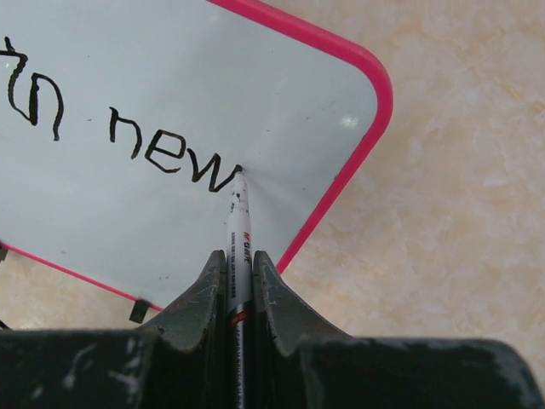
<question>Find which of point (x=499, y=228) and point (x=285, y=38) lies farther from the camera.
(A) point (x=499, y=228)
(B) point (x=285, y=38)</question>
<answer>(A)</answer>
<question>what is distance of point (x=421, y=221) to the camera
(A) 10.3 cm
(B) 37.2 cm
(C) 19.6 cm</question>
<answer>(B)</answer>
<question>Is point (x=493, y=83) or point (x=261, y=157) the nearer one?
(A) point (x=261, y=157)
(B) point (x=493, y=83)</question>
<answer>(A)</answer>
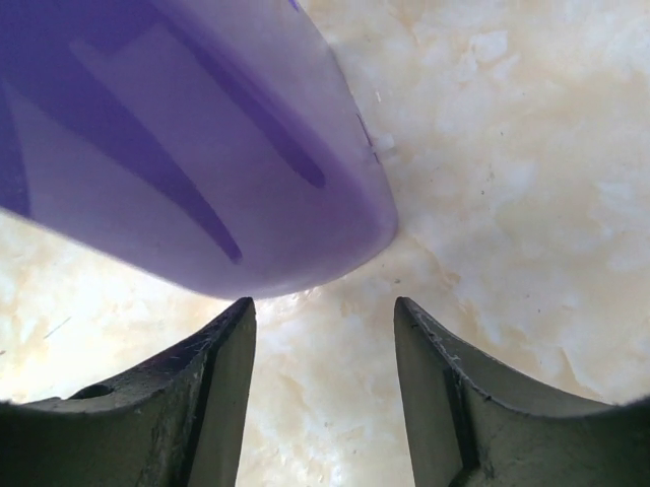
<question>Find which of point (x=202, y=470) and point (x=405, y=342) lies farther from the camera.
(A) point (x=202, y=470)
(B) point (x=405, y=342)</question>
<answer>(B)</answer>
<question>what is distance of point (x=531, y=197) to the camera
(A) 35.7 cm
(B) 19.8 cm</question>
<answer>(B)</answer>
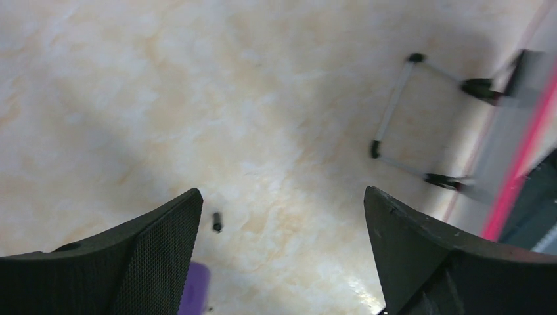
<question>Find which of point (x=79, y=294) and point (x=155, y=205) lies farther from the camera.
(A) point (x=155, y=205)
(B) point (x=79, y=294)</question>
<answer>(A)</answer>
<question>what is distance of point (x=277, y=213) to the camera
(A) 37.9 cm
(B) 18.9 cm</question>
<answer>(A)</answer>
